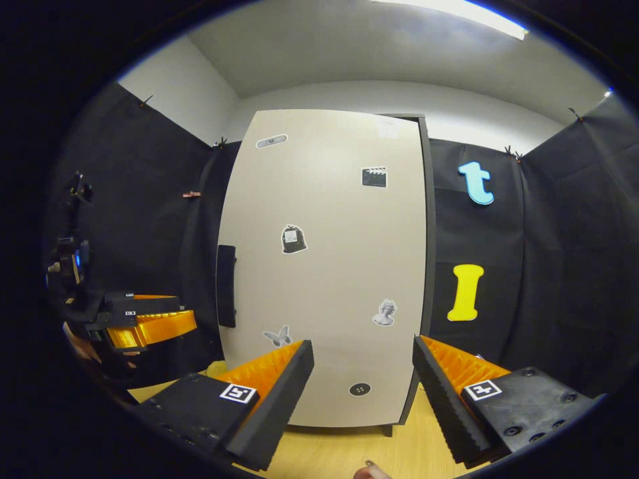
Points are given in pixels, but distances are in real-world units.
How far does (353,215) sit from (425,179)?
15.4 centimetres

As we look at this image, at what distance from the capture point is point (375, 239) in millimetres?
341

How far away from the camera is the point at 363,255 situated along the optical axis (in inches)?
13.37

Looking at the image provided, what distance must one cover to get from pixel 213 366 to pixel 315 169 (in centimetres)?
79.7

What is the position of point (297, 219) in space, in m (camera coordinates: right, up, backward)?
(-0.037, 0.039, -0.361)

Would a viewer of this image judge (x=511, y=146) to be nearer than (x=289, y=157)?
No

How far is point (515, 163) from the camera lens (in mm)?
752

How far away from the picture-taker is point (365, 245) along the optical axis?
13.45 inches

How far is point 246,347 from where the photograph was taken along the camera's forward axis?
0.34 m

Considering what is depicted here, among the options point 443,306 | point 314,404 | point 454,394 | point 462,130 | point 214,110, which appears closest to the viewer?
point 454,394

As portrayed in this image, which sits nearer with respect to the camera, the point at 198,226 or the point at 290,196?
the point at 290,196

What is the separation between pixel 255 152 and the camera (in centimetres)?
38.8

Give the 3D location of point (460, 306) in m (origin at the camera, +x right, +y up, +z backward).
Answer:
(0.596, -0.333, -0.732)

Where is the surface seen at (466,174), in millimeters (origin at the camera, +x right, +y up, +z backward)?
(714, 382, -835)

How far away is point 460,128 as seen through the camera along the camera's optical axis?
39.80 inches

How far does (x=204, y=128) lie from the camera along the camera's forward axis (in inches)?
55.82

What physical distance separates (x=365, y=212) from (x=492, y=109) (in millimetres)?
1844

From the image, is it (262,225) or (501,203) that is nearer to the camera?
(262,225)

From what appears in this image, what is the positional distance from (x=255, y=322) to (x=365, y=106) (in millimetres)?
1648

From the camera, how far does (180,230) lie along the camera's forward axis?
1.04 meters

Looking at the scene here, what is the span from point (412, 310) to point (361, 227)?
0.596 ft

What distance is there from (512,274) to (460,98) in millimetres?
1578

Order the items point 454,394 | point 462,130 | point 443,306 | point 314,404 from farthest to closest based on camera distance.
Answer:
point 462,130 → point 443,306 → point 314,404 → point 454,394
